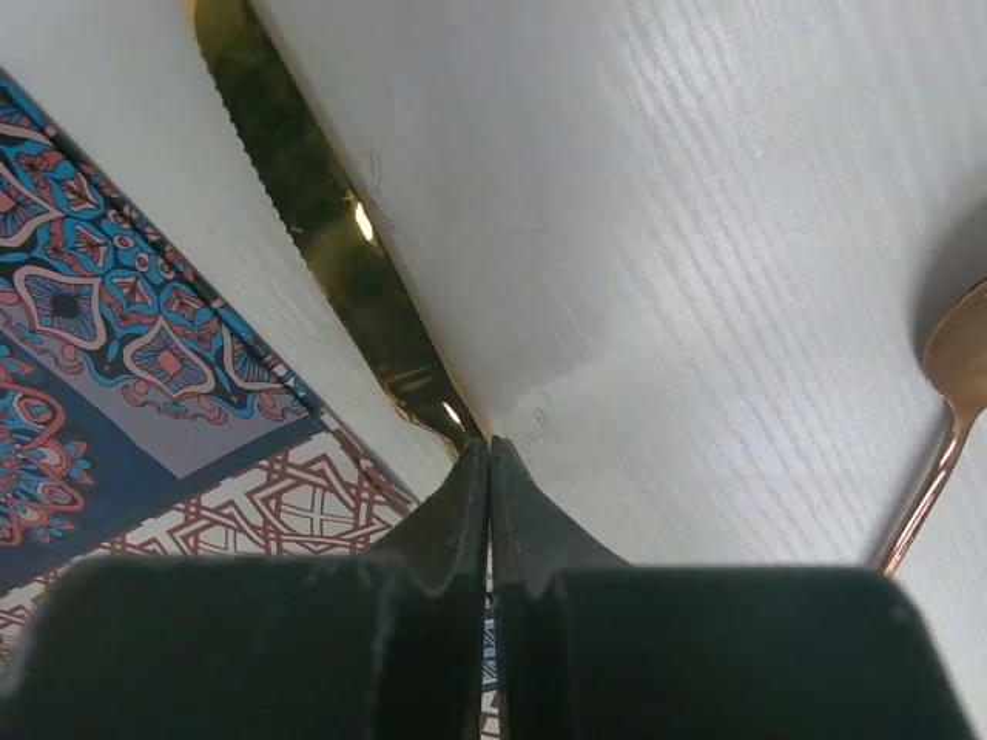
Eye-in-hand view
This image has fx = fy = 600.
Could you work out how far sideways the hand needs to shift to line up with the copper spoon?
0.104 metres to the right
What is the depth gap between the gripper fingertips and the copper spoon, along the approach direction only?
0.007 metres
